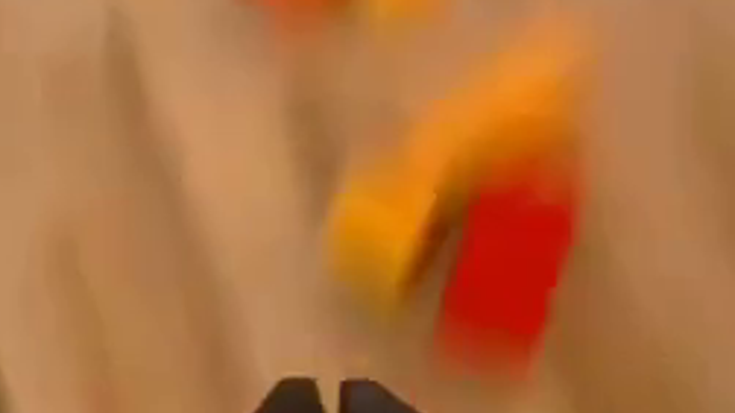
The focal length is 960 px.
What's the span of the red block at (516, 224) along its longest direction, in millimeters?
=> around 56 mm
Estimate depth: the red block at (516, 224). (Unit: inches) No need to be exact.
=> The red block at (516, 224) sits about 11 in away.
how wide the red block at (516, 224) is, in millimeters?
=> I'd estimate 28 mm.
